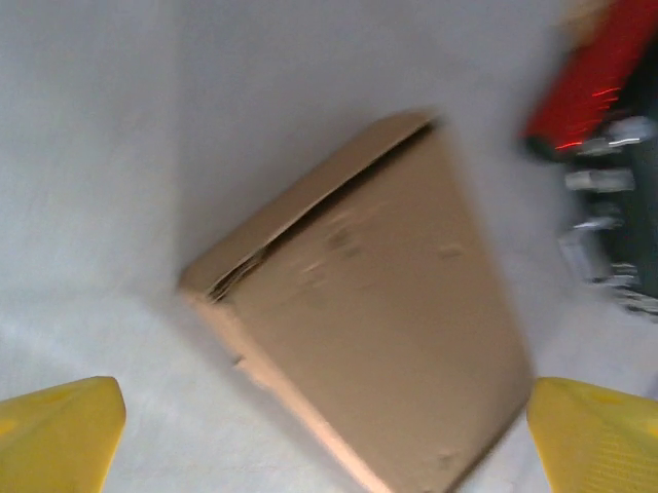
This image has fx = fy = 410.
Distance from camera to point (280, 385) minus distance to point (195, 50): what is it? [cm] Leave out the unit. 3.3
Distance from camera to the cylinder at (591, 88) minus distance to point (224, 245): what is it? [cm] Leave out the unit. 8.8
Distance from camera to the box at (380, 329) minus distance to point (194, 48): what is it? [cm] Leave out the unit. 4.0
Distance from camera to point (517, 368) minus distance to point (350, 192): what is it? [cm] Leave out the unit. 11.5
